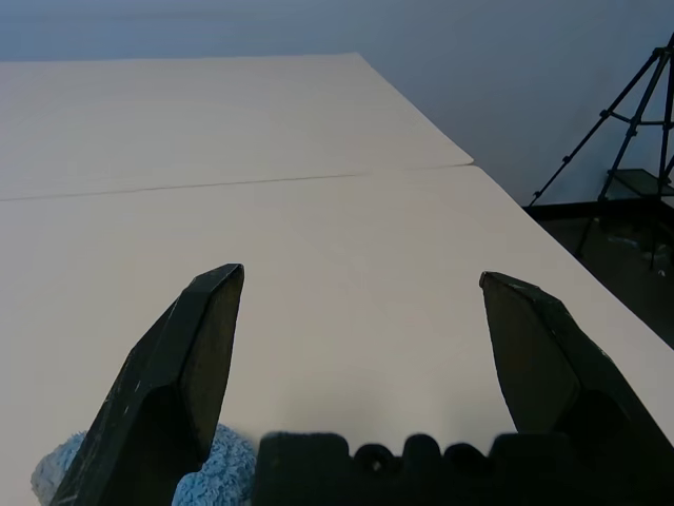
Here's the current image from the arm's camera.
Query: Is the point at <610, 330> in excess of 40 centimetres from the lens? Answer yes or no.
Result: no
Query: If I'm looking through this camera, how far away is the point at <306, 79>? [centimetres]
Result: approximately 63.2 centimetres
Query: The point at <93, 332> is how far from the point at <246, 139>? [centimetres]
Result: approximately 28.2 centimetres
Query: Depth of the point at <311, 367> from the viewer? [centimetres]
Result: approximately 21.4 centimetres
